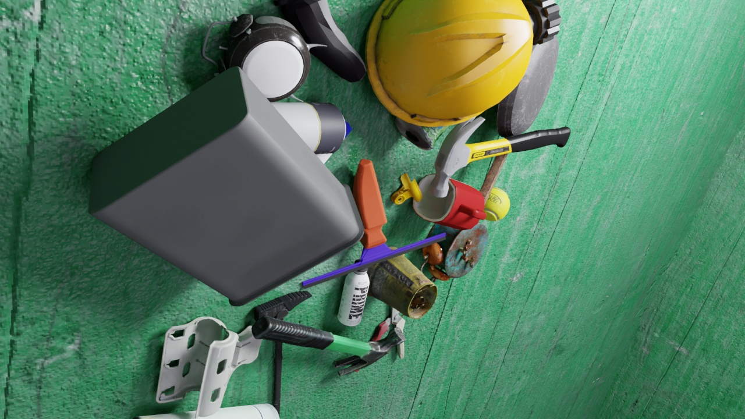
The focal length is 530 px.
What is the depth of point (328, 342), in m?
0.84
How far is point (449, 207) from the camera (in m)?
0.87
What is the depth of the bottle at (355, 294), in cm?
88.8
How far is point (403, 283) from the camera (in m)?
0.86
